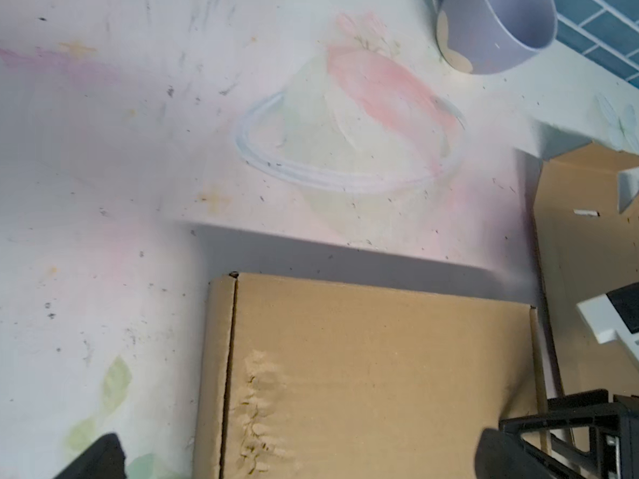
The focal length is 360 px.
the box @ column 355, row 388 less than 40cm from the end effector fingertips Answer: Yes
Is the lilac mug @ column 491, row 13 less than 23cm from where the fingers end? Answer: No
